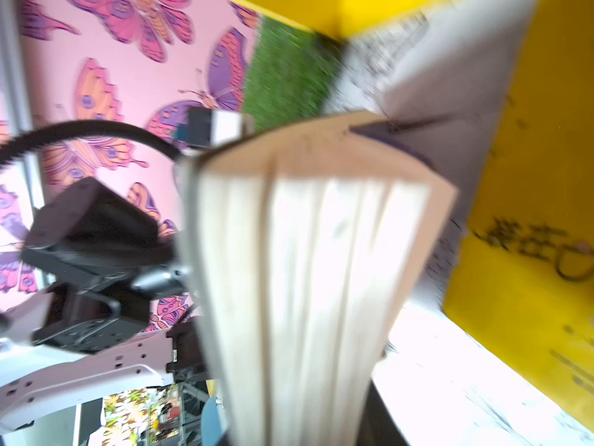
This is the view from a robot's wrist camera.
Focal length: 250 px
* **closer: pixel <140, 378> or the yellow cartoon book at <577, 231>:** The yellow cartoon book at <577, 231>
